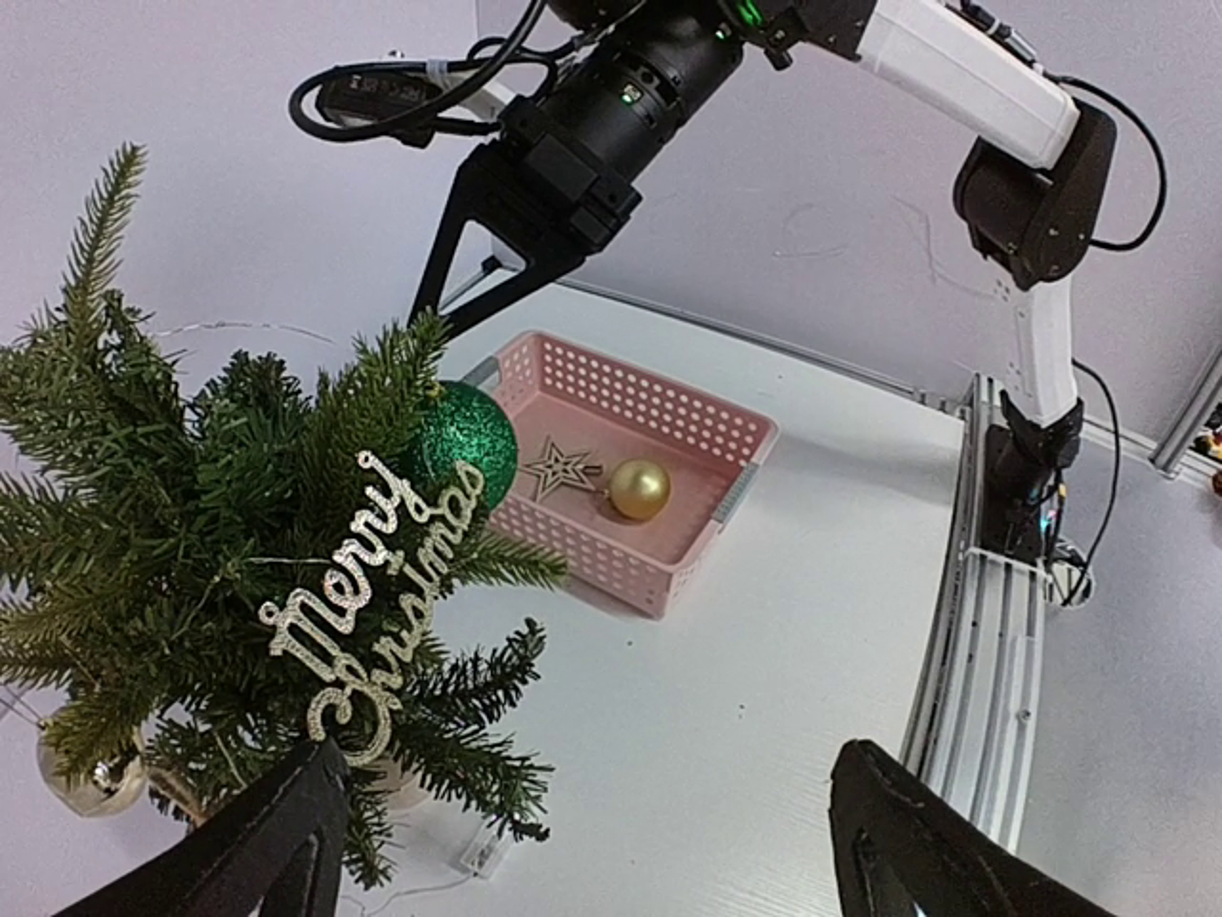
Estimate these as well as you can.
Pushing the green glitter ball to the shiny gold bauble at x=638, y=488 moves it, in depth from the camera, farther
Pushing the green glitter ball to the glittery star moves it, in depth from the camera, farther
